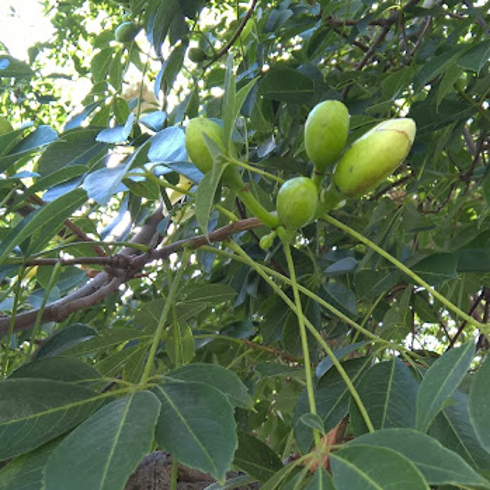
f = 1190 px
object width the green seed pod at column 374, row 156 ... 2.6 cm
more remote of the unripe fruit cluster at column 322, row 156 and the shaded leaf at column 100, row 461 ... the unripe fruit cluster
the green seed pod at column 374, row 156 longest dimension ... 5.5 cm
